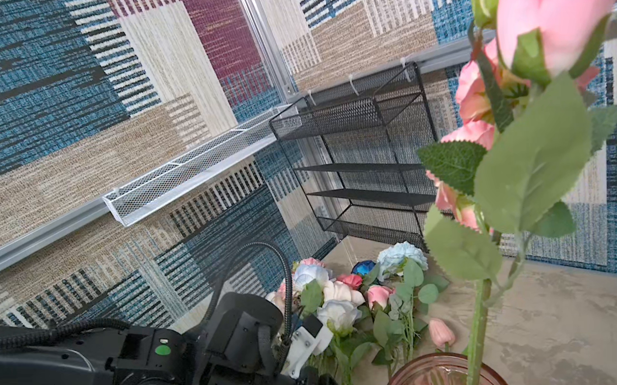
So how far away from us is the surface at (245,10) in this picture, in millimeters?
approximately 845 mm
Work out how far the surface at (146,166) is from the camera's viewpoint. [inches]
approximately 28.1 in
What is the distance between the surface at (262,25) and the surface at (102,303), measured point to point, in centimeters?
approximately 68.9 cm
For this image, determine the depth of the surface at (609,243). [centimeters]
approximately 50.5 cm
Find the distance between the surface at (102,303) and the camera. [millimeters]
approximately 663 mm
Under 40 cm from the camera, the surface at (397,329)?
no
